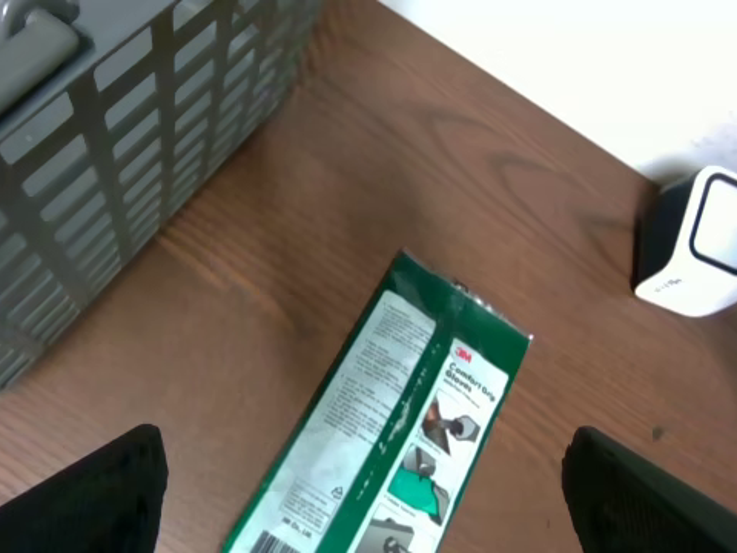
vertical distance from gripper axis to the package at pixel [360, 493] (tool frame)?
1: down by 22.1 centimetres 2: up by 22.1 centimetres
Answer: 1
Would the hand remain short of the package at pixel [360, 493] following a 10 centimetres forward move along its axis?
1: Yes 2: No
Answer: 1
